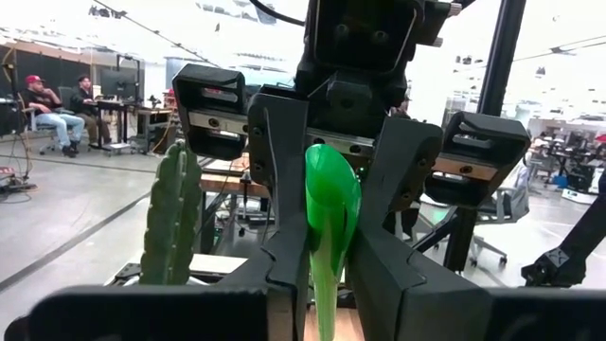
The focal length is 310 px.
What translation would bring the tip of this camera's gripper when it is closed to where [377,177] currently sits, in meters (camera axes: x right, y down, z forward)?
(0.025, -0.017, 0.040)

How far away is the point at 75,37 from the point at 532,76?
283.27 inches

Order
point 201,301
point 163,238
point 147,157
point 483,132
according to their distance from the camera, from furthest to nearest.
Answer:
point 147,157 > point 163,238 > point 483,132 > point 201,301

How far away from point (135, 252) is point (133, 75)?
3.873 meters

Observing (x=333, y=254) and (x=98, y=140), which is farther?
(x=98, y=140)

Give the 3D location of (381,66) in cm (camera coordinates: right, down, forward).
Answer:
(4.1, -5.8, 16.6)

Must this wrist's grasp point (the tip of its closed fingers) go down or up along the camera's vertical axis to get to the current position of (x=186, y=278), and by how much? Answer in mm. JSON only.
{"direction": "down", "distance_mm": 129}

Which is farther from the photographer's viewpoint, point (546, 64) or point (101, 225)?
point (546, 64)

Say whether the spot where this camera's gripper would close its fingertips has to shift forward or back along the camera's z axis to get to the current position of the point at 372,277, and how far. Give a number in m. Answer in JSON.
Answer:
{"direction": "back", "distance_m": 0.036}

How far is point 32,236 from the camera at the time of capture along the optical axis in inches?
103.68

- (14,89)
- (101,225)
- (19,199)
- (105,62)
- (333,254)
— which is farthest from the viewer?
(105,62)

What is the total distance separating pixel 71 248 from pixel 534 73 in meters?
6.290

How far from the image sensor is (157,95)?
5.428 meters

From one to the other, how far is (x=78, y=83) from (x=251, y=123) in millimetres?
6194

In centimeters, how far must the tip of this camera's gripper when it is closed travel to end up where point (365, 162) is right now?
6.9

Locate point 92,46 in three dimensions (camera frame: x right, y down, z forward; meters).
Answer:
(-3.473, -2.062, 4.953)

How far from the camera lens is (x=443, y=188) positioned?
0.170 m

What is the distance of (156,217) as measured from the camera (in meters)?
0.389

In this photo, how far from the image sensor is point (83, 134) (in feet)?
17.460

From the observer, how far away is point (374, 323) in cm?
7.4

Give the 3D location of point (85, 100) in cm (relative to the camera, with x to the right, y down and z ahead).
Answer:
(-362.5, -119.5, 501.7)

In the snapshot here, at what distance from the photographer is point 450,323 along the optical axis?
43 millimetres

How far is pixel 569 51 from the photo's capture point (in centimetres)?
445.7

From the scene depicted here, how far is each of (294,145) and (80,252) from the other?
302.8 cm

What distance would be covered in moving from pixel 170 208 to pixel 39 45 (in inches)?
231.10

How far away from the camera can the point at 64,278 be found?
6.925 ft

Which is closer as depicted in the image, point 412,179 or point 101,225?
point 412,179
